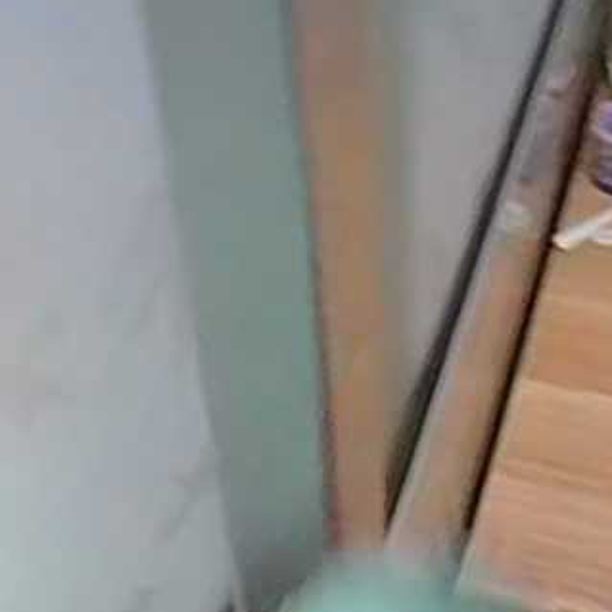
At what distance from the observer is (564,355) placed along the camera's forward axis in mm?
769

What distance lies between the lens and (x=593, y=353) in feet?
2.525

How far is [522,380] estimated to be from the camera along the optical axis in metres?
0.750

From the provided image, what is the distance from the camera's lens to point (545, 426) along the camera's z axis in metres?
0.731

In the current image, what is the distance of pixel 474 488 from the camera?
2.266ft

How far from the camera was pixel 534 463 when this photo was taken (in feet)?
2.331

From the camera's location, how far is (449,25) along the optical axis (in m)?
0.460

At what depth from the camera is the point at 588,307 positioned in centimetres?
79.8
